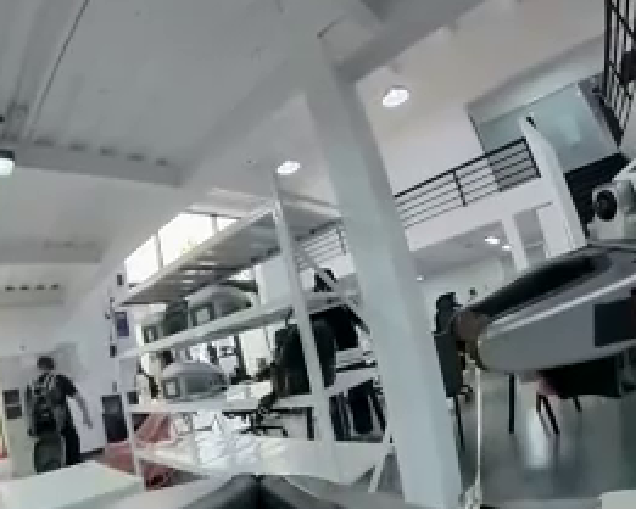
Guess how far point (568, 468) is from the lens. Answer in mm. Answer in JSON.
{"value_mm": 1620}
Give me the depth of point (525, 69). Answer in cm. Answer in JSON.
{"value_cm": 723.5}
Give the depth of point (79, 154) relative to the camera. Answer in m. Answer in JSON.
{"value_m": 2.279}
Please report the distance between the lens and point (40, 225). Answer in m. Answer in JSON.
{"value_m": 3.034}
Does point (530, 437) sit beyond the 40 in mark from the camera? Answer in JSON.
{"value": true}
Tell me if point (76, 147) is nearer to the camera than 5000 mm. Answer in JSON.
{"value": true}
